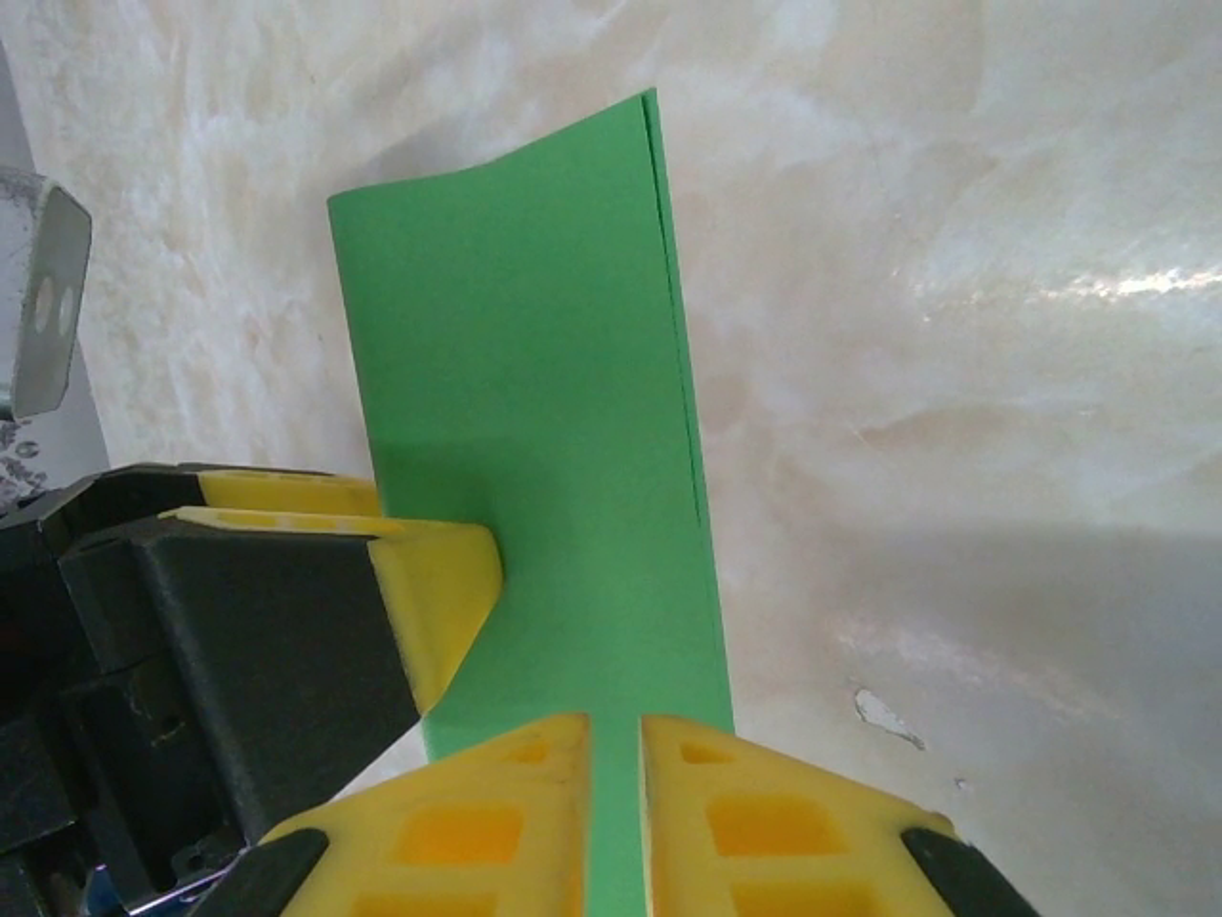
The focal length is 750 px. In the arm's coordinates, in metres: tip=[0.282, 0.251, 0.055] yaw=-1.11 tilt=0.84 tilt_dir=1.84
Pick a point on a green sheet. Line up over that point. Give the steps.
Green sheet: at (510, 285)
Going straight down, the gripper lands at: (819, 626)
Gap right in the image: about -0.073 m
Gap up in the image: about 0.051 m
Image right, in the arm's axes = (cos(yaw), sin(yaw)) = (cos(-1.11), sin(-1.11)) = (0.445, -0.896)
Image up, in the arm's axes = (-sin(yaw), cos(yaw)) = (0.896, 0.445)
Move = gap right * image right + gap up * image up = -0.073 * (0.445, -0.896) + 0.051 * (0.896, 0.445) = (0.013, 0.088) m
Target = tip + move = (0.282, 0.251) + (0.013, 0.088) = (0.295, 0.339) m
Distance to move = sqrt(0.013^2 + 0.088^2) = 0.089 m
Lined up before moving (within 0.02 m)? 0.089 >= 0.02, so no
